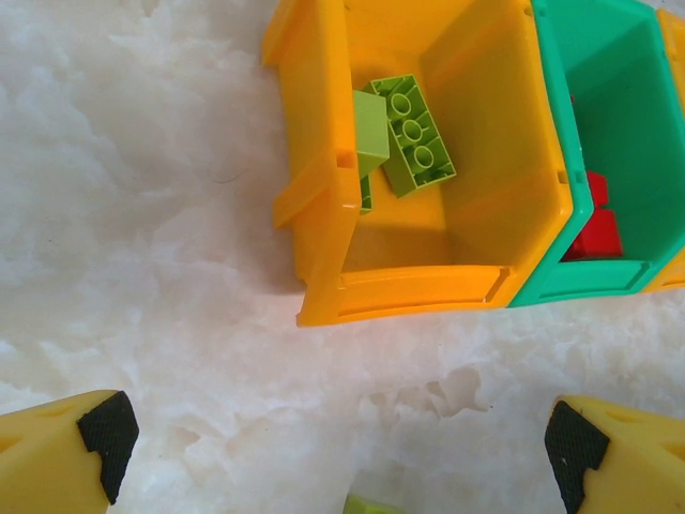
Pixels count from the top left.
z offset the green bin at (625, 129) from pixel (200, 291) - 7.9 cm.
3D distance between pixel (200, 291) and pixel (214, 132) - 8.0 cm.
lens-to-pixel (338, 378) distance - 21.3 cm.
depth to pixel (389, 462) - 21.6 cm.
distance to pixel (644, 303) minus distance to pixel (214, 132) - 12.7 cm.
pixel (618, 191) depth (from camera) - 27.8 cm.
depth of pixel (658, 338) - 33.6 cm.
Euclidean pixel (618, 191)–the green bin at (625, 129) - 4.0 cm.
